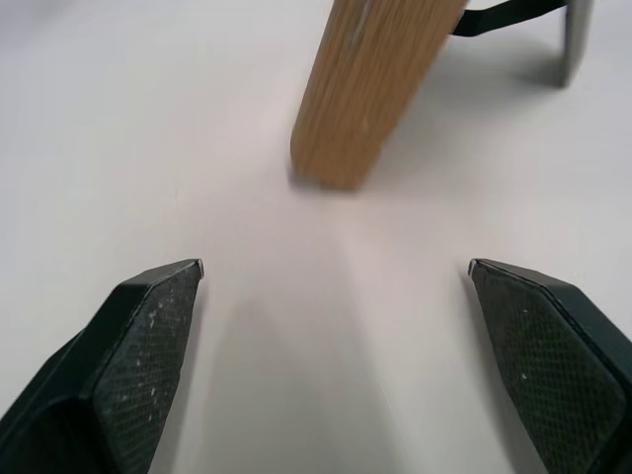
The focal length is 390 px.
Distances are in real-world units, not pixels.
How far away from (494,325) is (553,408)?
0.070 ft

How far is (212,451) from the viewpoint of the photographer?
86 millimetres

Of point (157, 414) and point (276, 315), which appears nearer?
point (157, 414)

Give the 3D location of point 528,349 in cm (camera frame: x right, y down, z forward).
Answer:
(4.2, 2.2, 7.5)

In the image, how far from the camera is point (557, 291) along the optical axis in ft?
0.23

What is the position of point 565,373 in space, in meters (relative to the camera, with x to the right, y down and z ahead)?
(0.043, 0.023, 0.064)

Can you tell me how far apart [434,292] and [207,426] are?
67 millimetres

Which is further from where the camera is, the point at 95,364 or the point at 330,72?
the point at 330,72

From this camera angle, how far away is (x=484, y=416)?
8.8cm

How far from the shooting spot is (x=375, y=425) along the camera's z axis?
0.09 meters

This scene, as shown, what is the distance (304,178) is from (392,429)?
8.3 centimetres

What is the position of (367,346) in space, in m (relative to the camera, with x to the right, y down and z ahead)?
(0.015, 0.028, 0.100)

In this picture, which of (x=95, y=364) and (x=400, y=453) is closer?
(x=95, y=364)

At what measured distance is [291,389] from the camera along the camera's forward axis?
9.4cm

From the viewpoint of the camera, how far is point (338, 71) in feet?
0.35

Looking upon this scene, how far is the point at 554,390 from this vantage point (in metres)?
0.07

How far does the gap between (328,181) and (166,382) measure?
0.08 meters

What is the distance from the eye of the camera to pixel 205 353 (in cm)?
10.1

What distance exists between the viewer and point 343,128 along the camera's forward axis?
11.3cm
